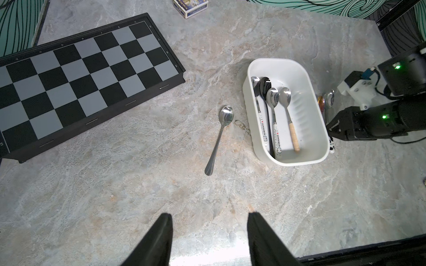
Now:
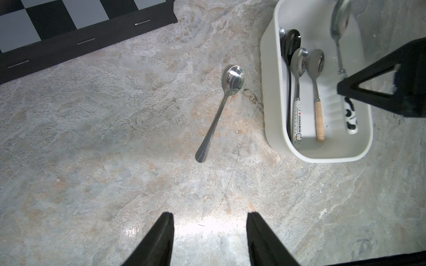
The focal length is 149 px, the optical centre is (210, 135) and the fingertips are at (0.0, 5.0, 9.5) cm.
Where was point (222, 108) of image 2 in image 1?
[220, 135]
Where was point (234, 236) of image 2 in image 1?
[239, 231]
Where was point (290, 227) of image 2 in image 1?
[284, 221]
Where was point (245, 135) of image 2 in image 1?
[240, 153]
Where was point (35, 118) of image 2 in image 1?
[97, 154]
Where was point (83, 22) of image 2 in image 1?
[130, 92]
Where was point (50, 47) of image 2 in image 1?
[110, 109]
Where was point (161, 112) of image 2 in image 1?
[179, 142]
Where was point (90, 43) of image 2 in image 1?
[133, 103]
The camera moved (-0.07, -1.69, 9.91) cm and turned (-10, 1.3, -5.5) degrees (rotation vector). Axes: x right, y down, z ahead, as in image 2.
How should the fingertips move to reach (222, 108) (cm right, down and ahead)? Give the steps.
Match in image 1: (220, 135)
Lens distortion: small
Without the rotation = (220, 135) rotated by (10, -1.3, 5.5) degrees = (218, 110)
Disparity in x = 218 - 222 = -4 px, too small to triangulate
Depth ≈ 25.5 cm
Right of the camera ≈ 2.1 cm
Down from the camera ≈ -4.3 cm
From the fingertips = (right, down, depth) - fingertips = (2.1, -4.3, 25.5) - (0.0, 5.0, 9.5) = (2.1, -9.3, 16.0) cm
Is that point where the fingertips would close? no
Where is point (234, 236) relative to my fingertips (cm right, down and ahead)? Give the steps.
Match in image 1: (239, 231)
Lens distortion: small
Without the rotation = (239, 231) rotated by (10, -1.3, 5.5) degrees = (226, 199)
Disparity in y = 199 - 236 = -37 px
Pixels from centre = 199 - 135 = 64 px
Depth = (focal length · move down - pixels from centre · move ahead) / disparity = (149 · (-1.69) - 64 · 9.91) / (-37) = (-251.81 - 634.24) / (-37) = -886.05 / (-37) = 23.9 cm
Right of the camera ≈ 3.9 cm
Down from the camera ≈ 15.2 cm
From the fingertips = (right, down, depth) - fingertips = (3.9, 15.2, 23.9) - (0.0, 5.0, 9.5) = (3.9, 10.2, 14.4) cm
Is that point where the fingertips would close? no
